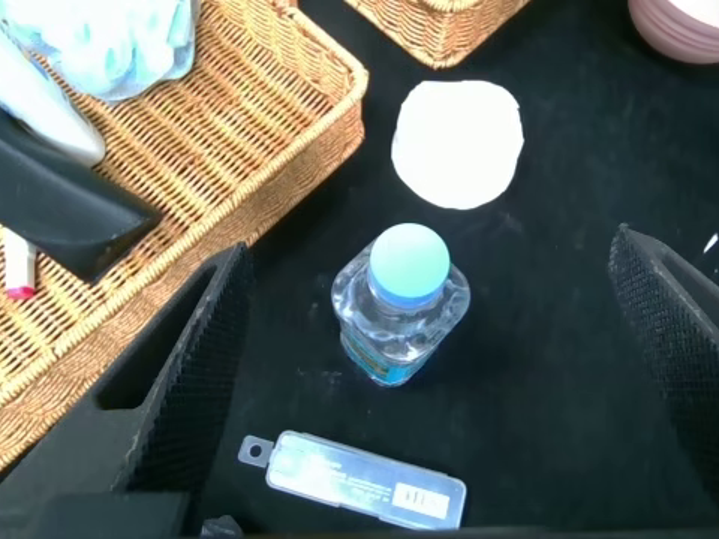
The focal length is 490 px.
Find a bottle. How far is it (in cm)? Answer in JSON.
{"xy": [399, 289], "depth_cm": 18.6}
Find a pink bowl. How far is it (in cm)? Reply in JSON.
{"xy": [698, 30], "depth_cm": 38.7}
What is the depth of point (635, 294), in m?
0.11
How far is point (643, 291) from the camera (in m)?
0.11
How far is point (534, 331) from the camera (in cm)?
35.1
